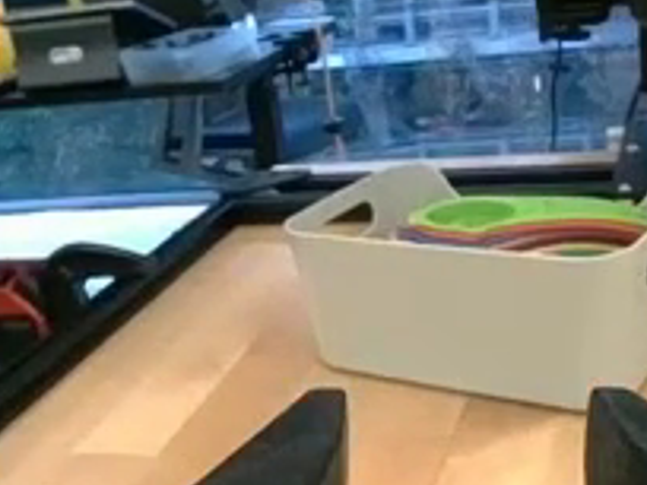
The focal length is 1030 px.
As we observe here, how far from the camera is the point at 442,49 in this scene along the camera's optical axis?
350.1 centimetres

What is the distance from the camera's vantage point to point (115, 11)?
84.67 inches

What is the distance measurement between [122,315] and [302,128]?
2.031m

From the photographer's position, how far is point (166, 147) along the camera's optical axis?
10.303 feet

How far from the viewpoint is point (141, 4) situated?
2298 mm

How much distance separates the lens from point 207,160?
119.58 inches

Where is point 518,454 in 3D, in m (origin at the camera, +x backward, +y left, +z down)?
(-0.455, -0.088, 0.095)

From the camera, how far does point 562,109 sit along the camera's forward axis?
11.264ft

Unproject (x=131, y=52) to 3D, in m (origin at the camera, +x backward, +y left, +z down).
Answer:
(-2.132, 0.392, -0.391)

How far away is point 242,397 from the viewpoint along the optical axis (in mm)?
547

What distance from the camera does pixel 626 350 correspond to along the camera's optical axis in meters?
0.470

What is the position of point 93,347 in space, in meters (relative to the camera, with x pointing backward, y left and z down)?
(-0.636, 0.140, 0.064)

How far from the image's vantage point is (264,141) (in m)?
2.463

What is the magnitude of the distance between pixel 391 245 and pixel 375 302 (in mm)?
36
